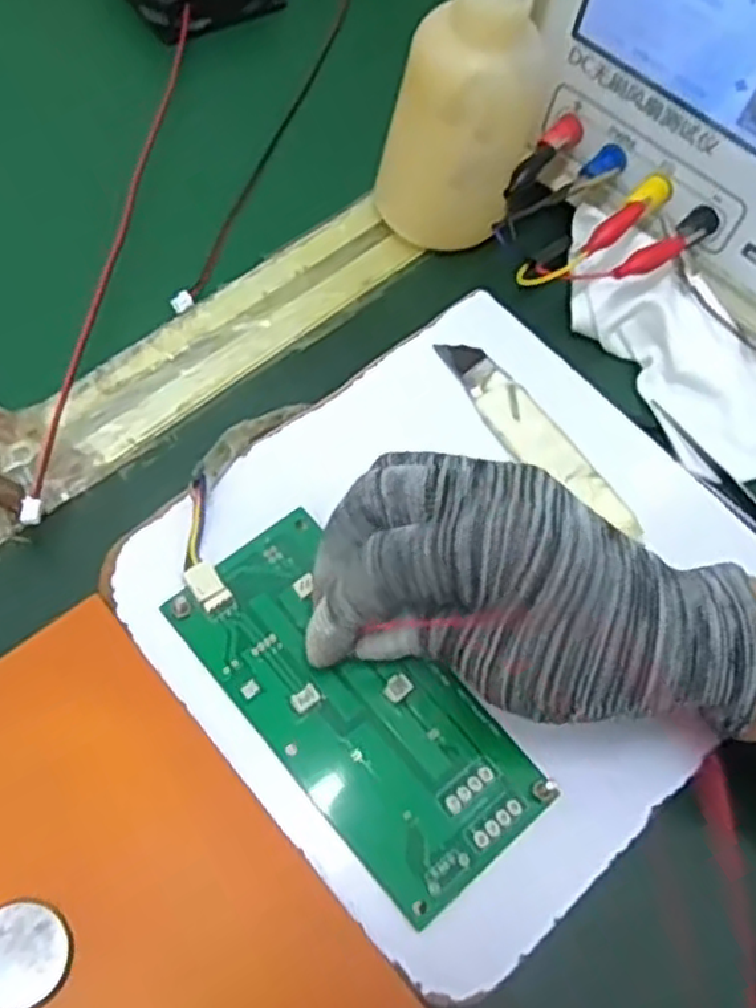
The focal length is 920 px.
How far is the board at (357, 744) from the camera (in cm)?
31.0
